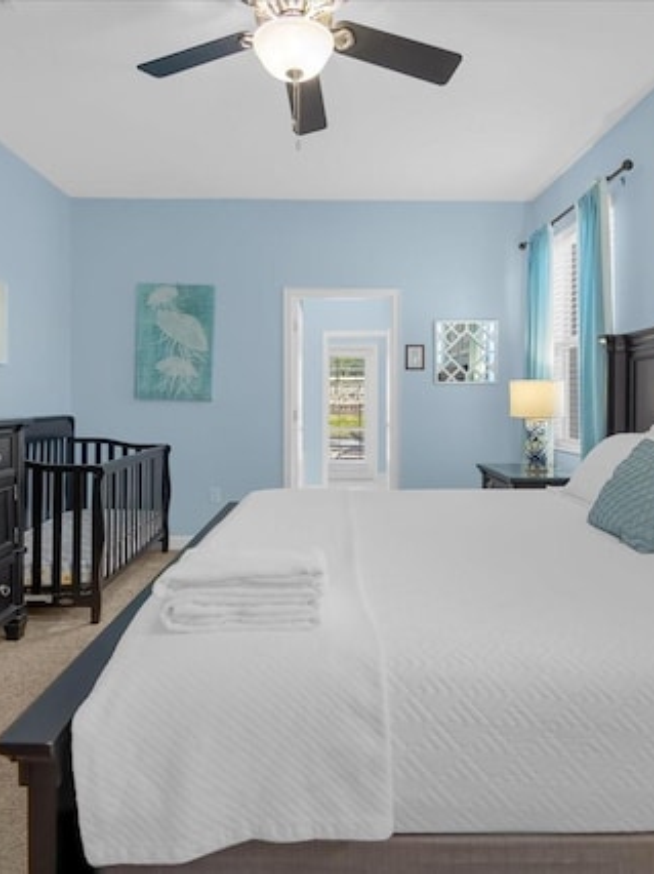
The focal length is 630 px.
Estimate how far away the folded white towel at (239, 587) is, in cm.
115.0
